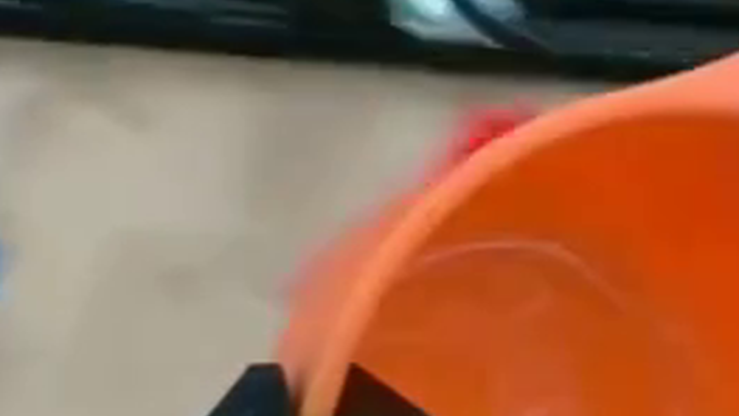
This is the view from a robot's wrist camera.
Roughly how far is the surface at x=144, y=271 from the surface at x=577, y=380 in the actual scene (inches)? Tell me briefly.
approx 9.3 inches
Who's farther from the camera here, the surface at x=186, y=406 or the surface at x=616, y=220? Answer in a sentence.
I think the surface at x=186, y=406.
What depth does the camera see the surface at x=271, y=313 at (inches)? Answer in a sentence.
It's 13.3 inches away.
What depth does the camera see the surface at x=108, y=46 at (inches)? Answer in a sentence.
Its depth is about 17.9 inches.
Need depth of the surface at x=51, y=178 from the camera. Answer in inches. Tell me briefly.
Roughly 14.9 inches.
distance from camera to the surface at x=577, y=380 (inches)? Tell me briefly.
About 5.5 inches from the camera.
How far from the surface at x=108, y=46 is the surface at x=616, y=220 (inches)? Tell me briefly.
Somewhere around 14.7 inches.
